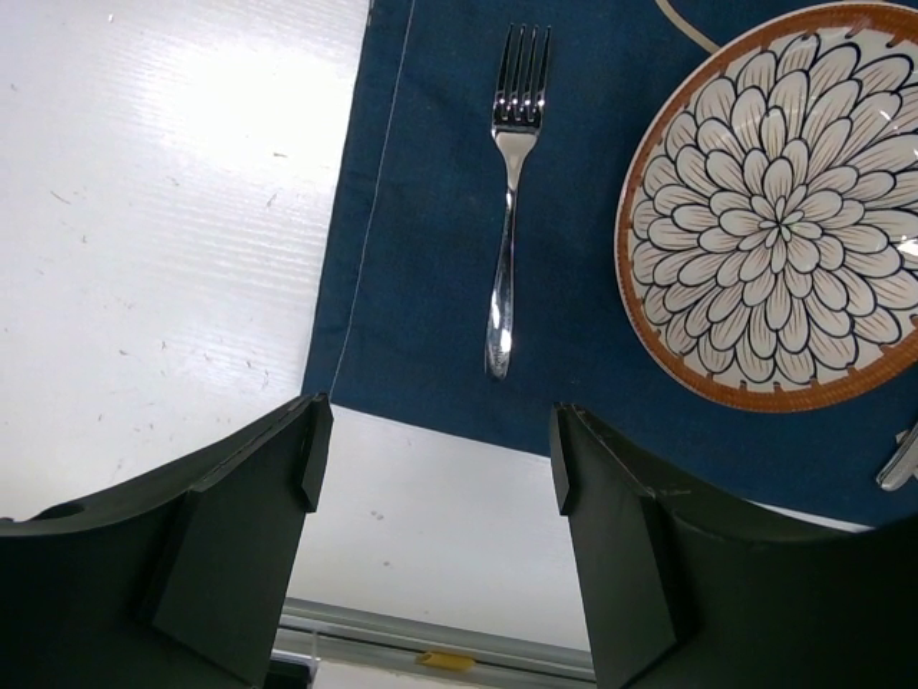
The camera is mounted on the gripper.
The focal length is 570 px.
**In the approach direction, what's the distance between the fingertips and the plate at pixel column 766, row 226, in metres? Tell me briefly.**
0.173m forward.

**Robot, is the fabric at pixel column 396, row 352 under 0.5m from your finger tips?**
Yes.

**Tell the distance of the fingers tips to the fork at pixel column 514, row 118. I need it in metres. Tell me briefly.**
Roughly 0.207m.

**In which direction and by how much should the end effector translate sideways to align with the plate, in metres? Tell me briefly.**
0.178m to the right, approximately.

